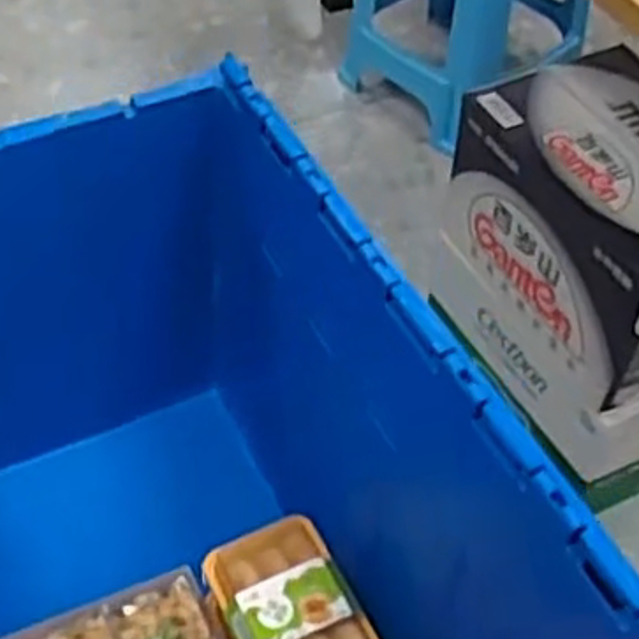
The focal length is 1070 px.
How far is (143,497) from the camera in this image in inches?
41.36

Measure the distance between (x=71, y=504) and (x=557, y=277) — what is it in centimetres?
68.7

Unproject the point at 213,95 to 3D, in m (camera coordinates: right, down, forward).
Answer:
(-0.080, -0.168, 0.814)

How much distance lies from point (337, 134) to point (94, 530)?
4.355 feet

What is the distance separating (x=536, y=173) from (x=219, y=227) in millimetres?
582

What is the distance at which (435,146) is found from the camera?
2.167 m

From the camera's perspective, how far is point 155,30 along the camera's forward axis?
2363 millimetres

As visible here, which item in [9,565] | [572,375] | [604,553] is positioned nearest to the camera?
[604,553]

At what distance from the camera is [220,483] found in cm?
104.6

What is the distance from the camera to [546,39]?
2.271 metres

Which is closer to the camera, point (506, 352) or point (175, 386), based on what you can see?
point (175, 386)

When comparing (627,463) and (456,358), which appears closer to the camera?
(456,358)

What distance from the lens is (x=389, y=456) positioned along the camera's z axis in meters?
0.731

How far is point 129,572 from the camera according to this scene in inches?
41.46

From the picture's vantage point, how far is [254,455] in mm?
1031

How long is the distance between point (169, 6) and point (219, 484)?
167.8 cm

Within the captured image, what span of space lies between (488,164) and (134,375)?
2.049ft

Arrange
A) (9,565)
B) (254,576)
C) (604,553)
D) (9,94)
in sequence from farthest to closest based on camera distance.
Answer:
1. (9,94)
2. (9,565)
3. (254,576)
4. (604,553)

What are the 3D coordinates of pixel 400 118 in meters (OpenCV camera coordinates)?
(0.167, -0.415, 2.257)

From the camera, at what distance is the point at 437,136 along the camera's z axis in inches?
85.35

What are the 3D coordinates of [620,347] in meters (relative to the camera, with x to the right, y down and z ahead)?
(0.364, 0.035, 1.316)

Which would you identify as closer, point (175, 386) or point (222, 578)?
point (222, 578)

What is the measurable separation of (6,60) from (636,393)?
164.2cm
